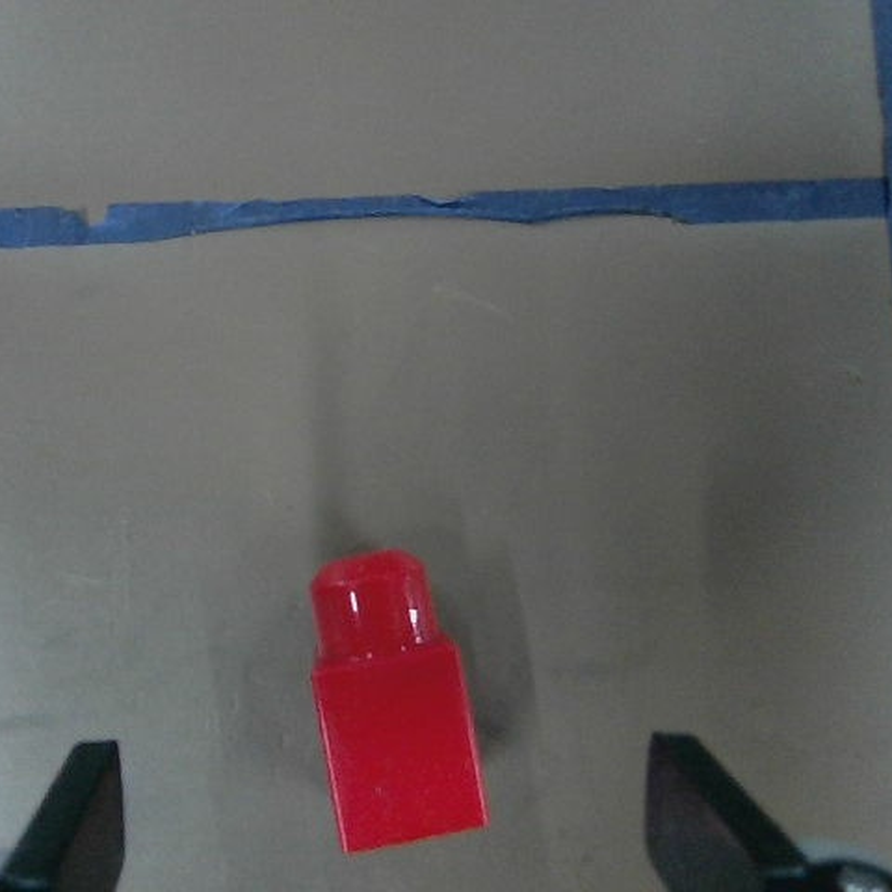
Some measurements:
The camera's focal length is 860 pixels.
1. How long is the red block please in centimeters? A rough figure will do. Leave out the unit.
6
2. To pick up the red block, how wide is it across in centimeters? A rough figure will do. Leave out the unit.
3
